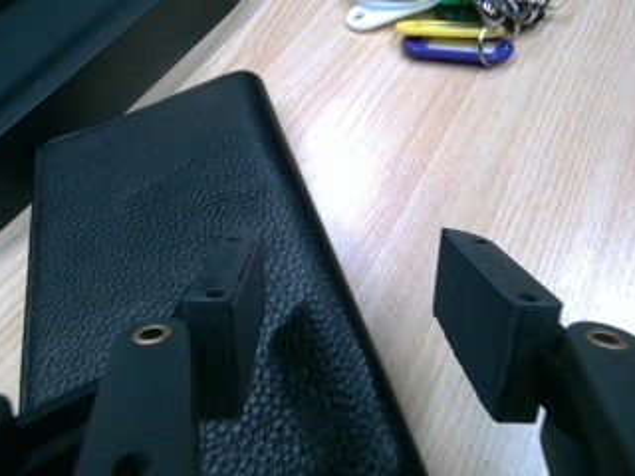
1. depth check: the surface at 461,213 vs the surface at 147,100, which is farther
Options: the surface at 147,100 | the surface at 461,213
the surface at 147,100
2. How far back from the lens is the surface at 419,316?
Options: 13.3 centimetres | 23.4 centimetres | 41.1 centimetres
13.3 centimetres
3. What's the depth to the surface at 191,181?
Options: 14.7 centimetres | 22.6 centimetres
14.7 centimetres
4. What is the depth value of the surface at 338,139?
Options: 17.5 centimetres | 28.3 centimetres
17.5 centimetres
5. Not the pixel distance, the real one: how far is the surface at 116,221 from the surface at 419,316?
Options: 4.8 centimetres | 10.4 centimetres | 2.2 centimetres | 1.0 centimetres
10.4 centimetres
